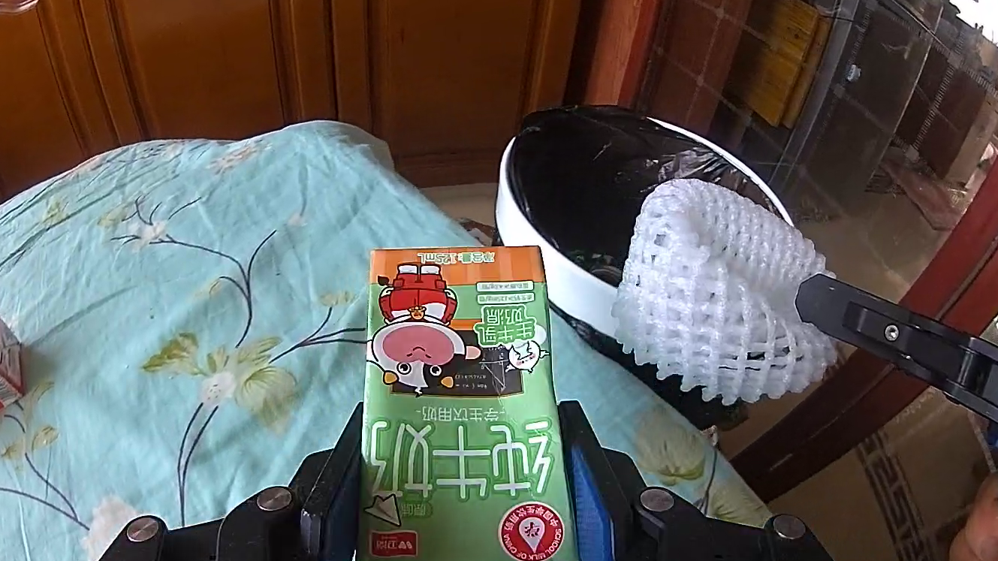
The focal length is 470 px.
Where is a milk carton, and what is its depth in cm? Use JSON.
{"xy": [459, 410], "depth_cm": 9.6}
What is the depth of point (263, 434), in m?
0.18
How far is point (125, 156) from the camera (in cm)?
41.4
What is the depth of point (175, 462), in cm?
16.2
